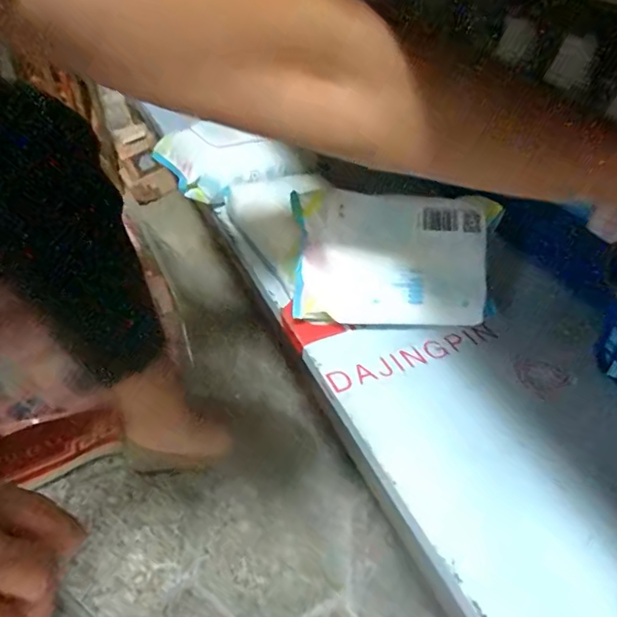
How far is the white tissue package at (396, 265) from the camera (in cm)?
42.6
